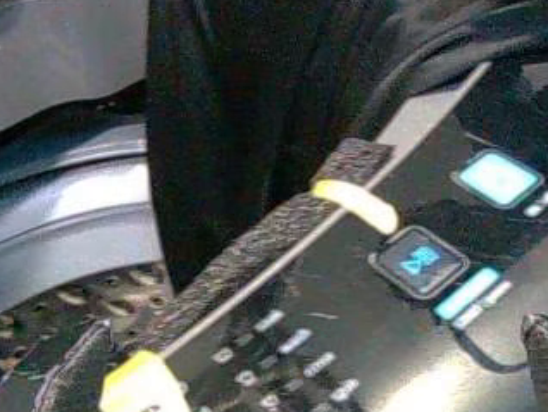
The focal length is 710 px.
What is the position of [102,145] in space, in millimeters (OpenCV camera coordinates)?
(-110, -39, 454)

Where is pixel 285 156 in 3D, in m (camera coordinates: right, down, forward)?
(0.006, -0.024, 0.345)

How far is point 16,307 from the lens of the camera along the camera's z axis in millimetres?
500

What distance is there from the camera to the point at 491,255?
175 millimetres

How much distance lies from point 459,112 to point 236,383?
0.366 ft

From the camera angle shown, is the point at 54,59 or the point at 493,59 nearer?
the point at 493,59

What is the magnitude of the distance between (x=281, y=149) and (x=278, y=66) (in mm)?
39

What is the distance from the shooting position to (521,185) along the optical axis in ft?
0.63

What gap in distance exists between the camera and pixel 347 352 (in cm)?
15.6

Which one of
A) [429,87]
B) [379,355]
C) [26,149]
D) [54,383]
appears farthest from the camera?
[26,149]

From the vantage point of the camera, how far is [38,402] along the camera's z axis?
0.08 meters

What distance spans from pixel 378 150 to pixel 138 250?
0.33 meters

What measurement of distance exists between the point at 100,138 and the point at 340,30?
206mm

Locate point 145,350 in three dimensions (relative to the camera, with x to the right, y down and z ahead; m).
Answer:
(-0.029, 0.033, 0.158)

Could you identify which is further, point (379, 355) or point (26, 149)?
point (26, 149)

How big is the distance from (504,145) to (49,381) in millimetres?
157

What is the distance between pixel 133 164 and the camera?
18.22 inches

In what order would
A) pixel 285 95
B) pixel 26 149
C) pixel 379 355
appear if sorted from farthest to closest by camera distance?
pixel 26 149 → pixel 285 95 → pixel 379 355

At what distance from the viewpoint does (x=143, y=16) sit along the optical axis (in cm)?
40.6

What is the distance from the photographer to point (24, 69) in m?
0.39

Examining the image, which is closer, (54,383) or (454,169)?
(54,383)

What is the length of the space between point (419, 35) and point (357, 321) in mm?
138

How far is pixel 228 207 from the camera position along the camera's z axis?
40.0 cm
